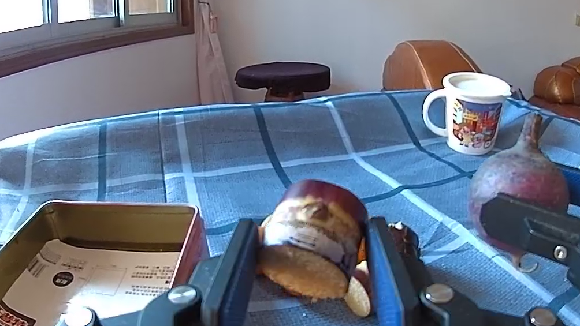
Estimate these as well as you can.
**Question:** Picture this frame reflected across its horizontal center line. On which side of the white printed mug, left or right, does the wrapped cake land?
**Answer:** left

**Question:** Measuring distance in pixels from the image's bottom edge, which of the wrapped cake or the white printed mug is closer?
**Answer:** the wrapped cake

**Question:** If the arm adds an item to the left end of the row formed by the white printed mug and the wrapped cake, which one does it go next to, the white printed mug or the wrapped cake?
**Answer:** the wrapped cake

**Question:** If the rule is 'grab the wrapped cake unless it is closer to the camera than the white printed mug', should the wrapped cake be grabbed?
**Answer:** no

